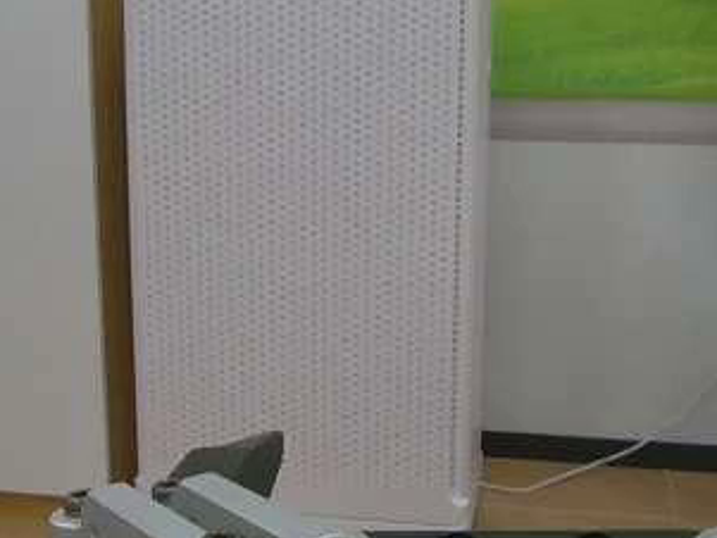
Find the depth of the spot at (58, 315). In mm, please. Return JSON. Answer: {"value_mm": 1635}
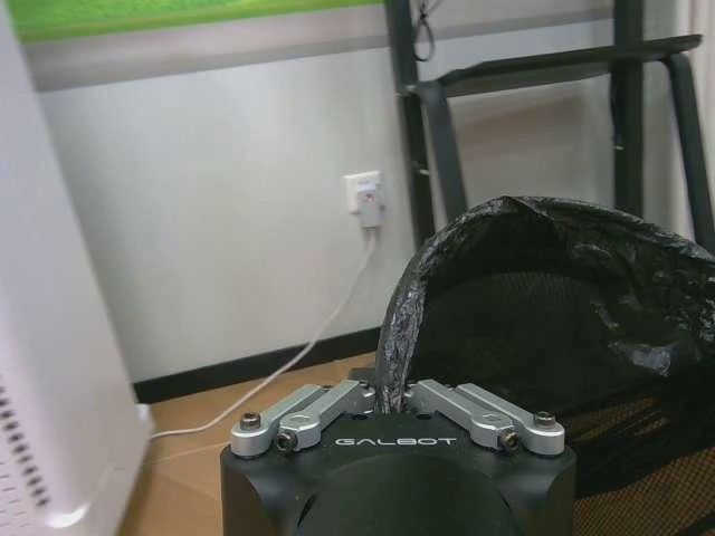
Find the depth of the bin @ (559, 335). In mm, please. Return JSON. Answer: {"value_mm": 272}
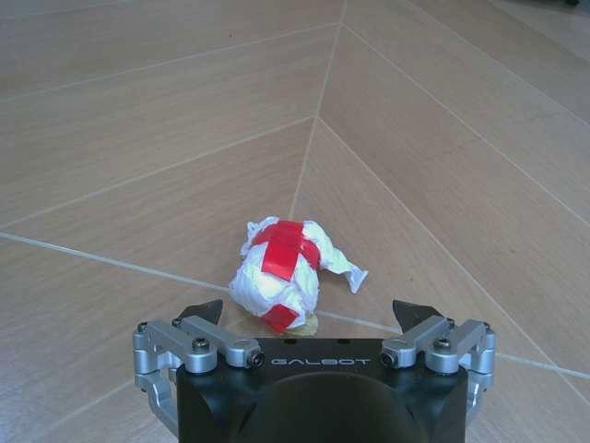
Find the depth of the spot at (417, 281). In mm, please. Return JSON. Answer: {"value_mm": 267}
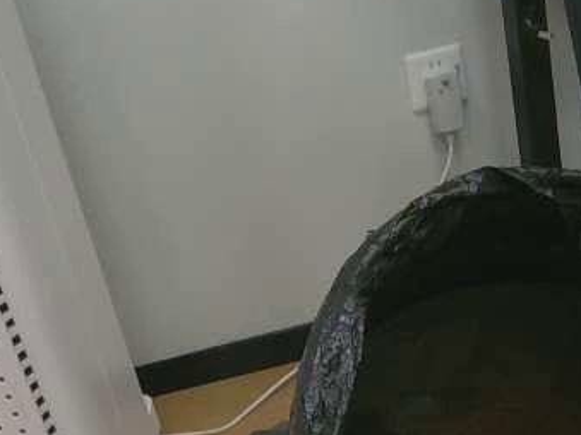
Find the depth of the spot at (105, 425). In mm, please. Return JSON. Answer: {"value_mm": 593}
